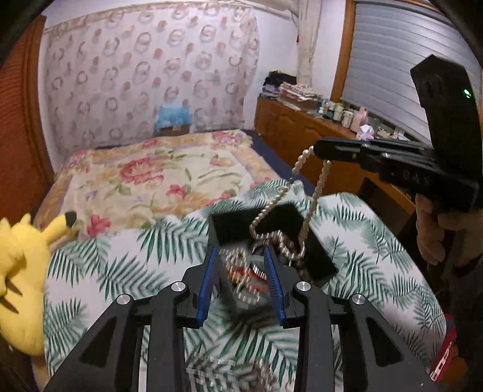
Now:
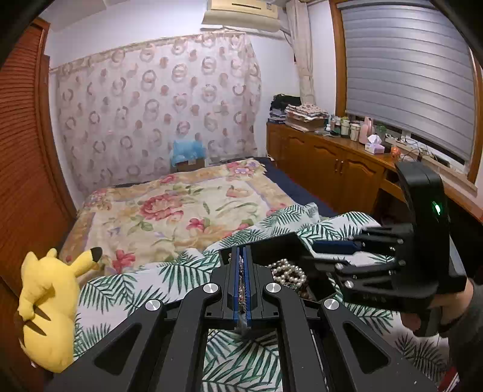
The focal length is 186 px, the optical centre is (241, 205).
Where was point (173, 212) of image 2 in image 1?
[153, 177]
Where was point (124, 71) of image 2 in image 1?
[119, 32]
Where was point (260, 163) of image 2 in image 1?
[247, 135]
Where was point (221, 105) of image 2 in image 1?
[214, 74]
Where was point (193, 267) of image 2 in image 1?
[176, 235]
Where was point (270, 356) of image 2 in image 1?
[264, 341]
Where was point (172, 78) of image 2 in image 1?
[168, 42]
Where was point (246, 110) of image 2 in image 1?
[239, 82]
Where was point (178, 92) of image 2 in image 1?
[172, 57]
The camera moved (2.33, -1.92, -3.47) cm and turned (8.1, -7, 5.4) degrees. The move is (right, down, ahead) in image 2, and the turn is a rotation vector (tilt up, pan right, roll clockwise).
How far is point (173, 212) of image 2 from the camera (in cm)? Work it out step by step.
Same point in image 1: (153, 177)
Lens distortion: too large to triangulate
Depth by eye ≈ 95.4 cm
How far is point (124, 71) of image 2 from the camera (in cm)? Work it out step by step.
Same point in image 1: (119, 32)
Lens distortion: too large to triangulate
Depth by eye ≈ 120.6 cm
